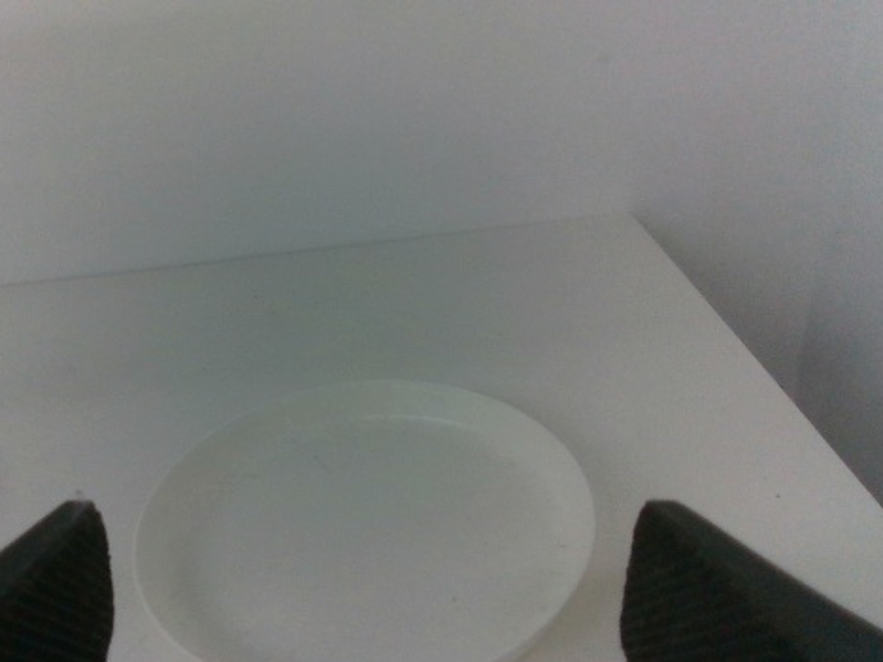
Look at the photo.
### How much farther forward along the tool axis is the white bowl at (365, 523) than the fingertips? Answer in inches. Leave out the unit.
8

